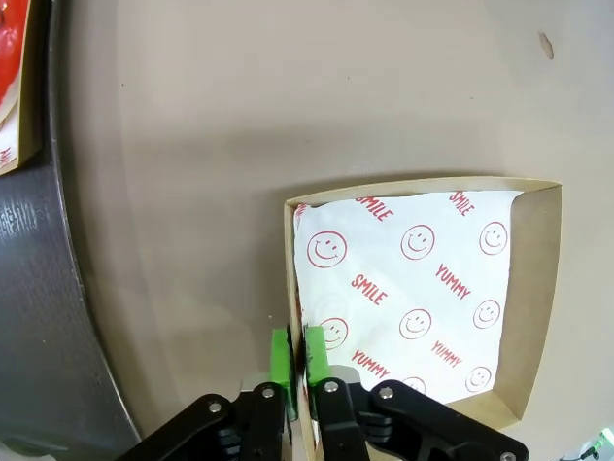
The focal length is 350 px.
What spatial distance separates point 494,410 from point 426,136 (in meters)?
0.166

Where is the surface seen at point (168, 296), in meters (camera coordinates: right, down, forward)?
(-0.068, 0.032, 0.163)

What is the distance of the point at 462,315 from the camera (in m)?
0.179

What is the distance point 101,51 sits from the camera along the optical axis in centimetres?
13.5

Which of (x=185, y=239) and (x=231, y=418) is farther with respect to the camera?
(x=185, y=239)

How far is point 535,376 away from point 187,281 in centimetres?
19.4

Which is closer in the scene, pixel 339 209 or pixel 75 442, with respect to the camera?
pixel 339 209

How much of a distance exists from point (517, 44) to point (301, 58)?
12.2cm

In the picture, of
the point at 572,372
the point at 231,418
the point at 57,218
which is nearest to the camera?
the point at 231,418

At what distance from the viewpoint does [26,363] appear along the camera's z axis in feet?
0.523

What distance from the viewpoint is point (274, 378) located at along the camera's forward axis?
0.356ft

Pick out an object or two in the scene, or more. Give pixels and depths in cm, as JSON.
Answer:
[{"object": "empty box", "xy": [423, 301], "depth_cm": 17.4}]

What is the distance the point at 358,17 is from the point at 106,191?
0.145 metres

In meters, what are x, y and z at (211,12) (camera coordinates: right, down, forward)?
(-0.044, -0.101, 0.138)

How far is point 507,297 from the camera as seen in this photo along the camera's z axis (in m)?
0.178

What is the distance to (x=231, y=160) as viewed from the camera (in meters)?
0.153

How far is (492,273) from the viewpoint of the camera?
0.576 ft

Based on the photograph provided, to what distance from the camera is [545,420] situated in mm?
213
